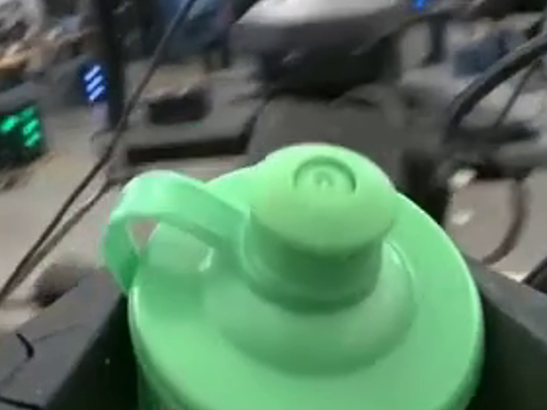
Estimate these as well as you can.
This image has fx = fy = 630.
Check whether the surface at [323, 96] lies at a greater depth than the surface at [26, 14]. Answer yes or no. No.
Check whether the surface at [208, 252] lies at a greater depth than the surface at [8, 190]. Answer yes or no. No.
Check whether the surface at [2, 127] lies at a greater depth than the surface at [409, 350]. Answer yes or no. Yes.
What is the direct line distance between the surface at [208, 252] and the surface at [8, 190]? The straight-line distance between the surface at [208, 252] and the surface at [8, 190] is 182.0 in.
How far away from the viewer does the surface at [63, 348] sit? From where the picture was taken, the surface at [63, 348] is about 2.8 in away.
